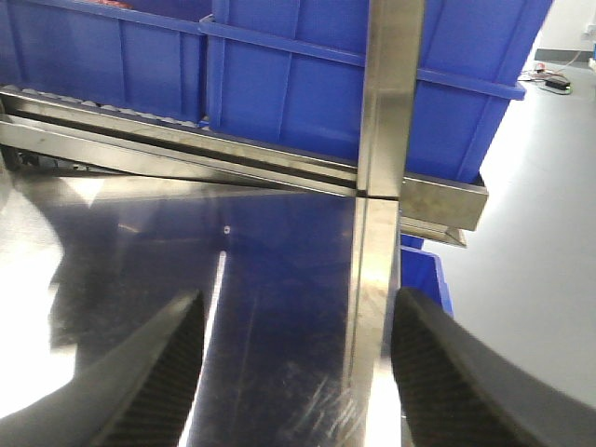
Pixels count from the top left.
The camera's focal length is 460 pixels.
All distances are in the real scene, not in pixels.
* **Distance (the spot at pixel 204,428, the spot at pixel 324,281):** 198 millimetres.
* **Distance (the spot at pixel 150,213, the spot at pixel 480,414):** 593 millimetres.
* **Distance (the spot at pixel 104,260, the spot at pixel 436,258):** 910 millimetres.
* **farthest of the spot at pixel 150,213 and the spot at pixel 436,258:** The spot at pixel 436,258.
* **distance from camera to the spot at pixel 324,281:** 500 millimetres.
